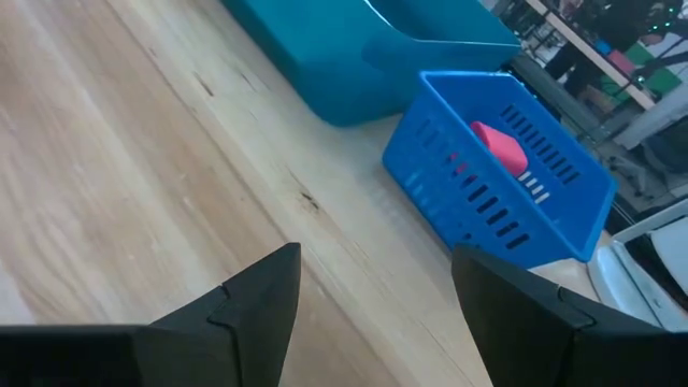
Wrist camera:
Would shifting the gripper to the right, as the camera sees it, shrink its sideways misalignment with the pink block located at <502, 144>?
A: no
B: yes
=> B
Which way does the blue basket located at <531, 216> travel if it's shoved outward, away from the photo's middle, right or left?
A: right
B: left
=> A
